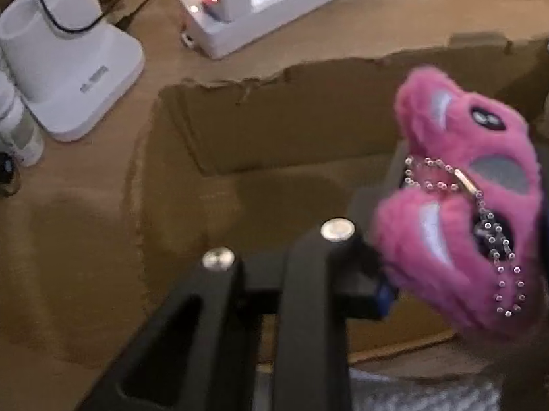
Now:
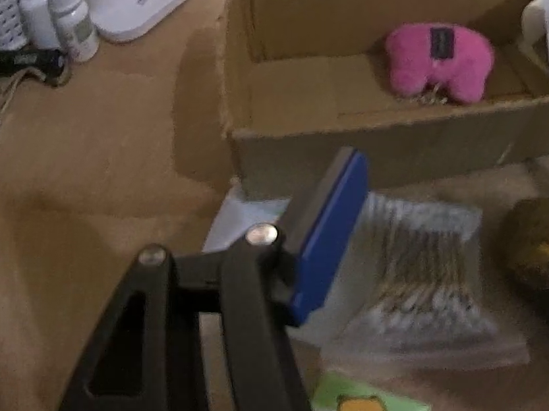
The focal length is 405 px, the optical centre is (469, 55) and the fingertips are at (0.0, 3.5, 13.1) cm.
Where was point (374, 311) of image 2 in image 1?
out of view
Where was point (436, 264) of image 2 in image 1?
out of view
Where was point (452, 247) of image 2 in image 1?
out of view
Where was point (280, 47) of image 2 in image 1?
[234, 158]
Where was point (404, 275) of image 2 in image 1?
out of view
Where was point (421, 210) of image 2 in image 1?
out of view
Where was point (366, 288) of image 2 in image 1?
out of view
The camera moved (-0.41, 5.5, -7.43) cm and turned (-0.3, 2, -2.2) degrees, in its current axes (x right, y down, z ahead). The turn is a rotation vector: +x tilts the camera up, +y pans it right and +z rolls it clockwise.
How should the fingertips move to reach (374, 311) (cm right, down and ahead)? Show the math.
Match in image 1: out of view, so can't triangulate
Depth by eye ≈ 13.6 cm
Right of the camera ≈ -3.8 cm
Down from the camera ≈ 10.3 cm
From the fingertips = (right, down, depth) − fingertips = (-3.8, 10.3, 13.6) − (0.0, 3.5, 13.1) = (-3.8, 6.8, 0.5) cm
Would closing now pinch that exact spot? no
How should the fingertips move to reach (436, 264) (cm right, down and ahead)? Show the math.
Match in image 1: out of view, so can't triangulate
Depth by eye ≈ 15.4 cm
Right of the camera ≈ -1.4 cm
Down from the camera ≈ 8.8 cm
From the fingertips = (right, down, depth) − fingertips = (-1.4, 8.8, 15.4) − (0.0, 3.5, 13.1) = (-1.4, 5.3, 2.3) cm
Would closing now pinch that exact spot? no
